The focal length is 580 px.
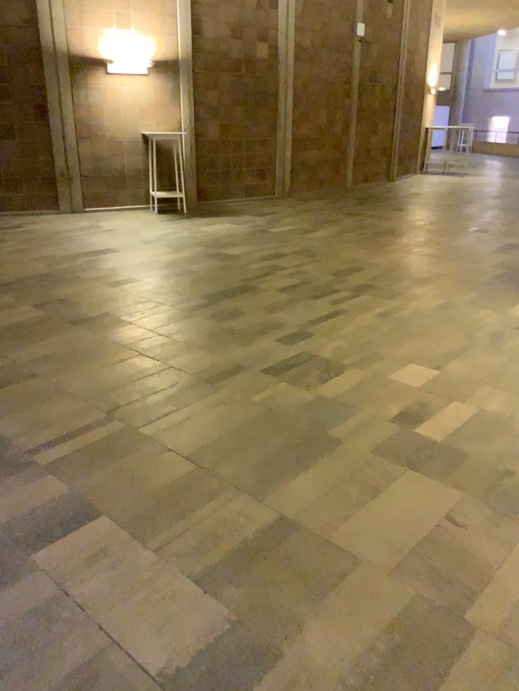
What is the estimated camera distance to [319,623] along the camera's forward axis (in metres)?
1.71

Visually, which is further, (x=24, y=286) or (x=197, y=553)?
(x=24, y=286)

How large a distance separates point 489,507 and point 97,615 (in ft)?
4.81

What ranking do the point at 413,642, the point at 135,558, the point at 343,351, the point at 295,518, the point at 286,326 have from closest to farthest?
1. the point at 413,642
2. the point at 135,558
3. the point at 295,518
4. the point at 343,351
5. the point at 286,326

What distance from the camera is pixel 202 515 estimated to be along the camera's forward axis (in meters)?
2.18

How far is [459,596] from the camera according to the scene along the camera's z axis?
181 centimetres

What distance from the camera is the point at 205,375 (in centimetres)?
336

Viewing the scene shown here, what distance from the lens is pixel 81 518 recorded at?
216cm

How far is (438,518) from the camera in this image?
2156mm

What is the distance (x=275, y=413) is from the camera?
294cm

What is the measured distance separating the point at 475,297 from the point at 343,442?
2.66 m

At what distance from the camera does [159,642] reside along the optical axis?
1.65 meters

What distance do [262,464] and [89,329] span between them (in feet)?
6.68

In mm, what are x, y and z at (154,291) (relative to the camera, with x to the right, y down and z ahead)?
(-890, -396, 4906)

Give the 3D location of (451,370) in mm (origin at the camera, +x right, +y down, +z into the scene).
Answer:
(1154, 191, 3439)

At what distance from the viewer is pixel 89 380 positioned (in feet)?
10.8

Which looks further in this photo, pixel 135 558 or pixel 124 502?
pixel 124 502

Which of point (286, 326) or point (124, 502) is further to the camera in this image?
point (286, 326)

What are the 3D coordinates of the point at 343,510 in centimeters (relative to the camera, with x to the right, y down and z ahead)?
(33, 66, 220)

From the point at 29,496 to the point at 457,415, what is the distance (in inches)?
79.6

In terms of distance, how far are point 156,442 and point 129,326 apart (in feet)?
5.26

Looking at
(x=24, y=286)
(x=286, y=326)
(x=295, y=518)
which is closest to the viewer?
(x=295, y=518)

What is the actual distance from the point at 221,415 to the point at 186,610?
48.6 inches
